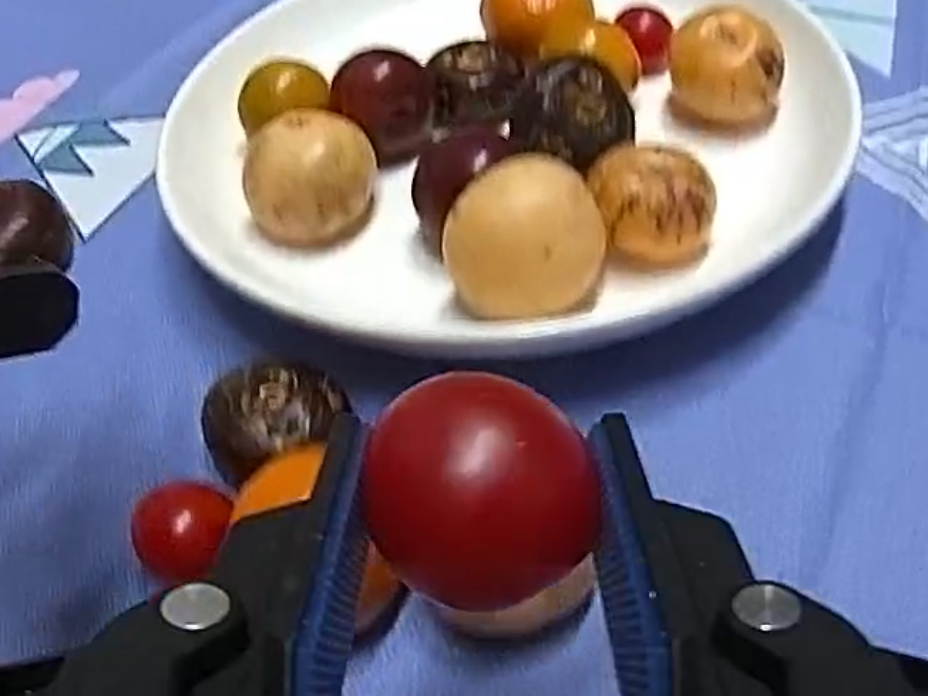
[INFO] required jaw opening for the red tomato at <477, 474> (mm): 28
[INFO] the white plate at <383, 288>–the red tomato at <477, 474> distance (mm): 180
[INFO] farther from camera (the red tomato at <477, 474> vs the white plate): white plate
